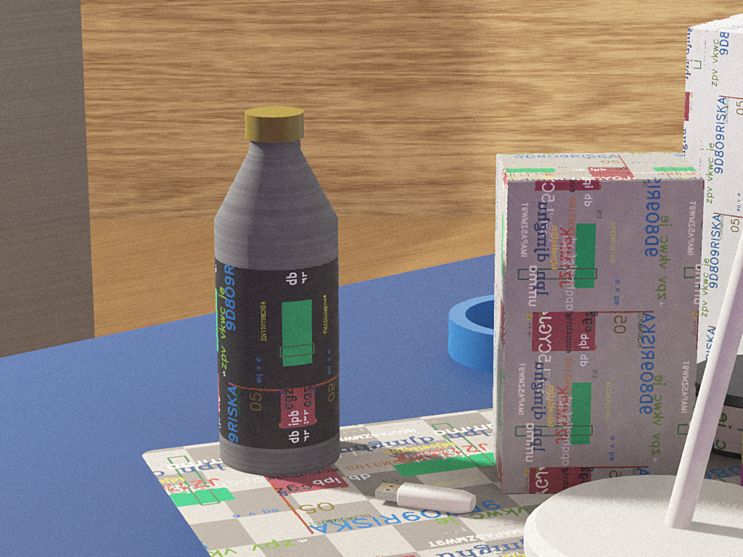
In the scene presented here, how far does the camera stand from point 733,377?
107.3cm

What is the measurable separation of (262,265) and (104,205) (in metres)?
3.526

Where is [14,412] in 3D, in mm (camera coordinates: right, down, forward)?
(-203, 76, 1128)

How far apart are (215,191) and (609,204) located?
11.647 ft

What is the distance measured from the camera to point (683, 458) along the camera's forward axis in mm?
912

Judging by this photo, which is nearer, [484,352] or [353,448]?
[353,448]

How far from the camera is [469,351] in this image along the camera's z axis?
1.201m

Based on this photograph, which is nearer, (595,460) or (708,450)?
(708,450)

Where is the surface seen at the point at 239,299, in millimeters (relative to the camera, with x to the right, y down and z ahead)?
(-67, 11, 1010)

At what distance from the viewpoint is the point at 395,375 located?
3.905 feet

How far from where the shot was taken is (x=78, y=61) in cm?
232.6

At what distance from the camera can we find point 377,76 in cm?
442.2

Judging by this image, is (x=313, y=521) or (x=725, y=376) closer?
(x=725, y=376)

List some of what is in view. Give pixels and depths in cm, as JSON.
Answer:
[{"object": "bottle", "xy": [277, 307], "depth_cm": 100.6}]

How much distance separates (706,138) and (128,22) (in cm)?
335.9

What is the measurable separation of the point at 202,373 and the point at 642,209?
1.113ft

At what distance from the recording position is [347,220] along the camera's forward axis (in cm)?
446.4

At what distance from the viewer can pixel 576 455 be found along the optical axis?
100.0 cm
